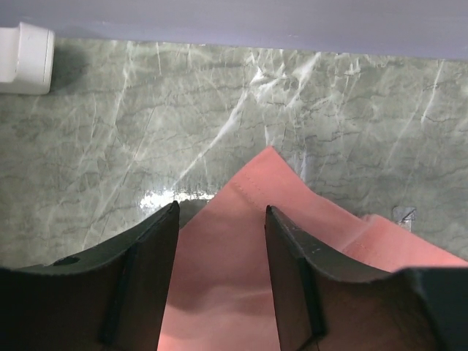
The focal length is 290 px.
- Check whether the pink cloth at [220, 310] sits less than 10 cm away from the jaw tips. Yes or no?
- yes
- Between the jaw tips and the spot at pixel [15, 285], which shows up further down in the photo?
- the spot at pixel [15, 285]
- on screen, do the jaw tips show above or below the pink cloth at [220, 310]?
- above
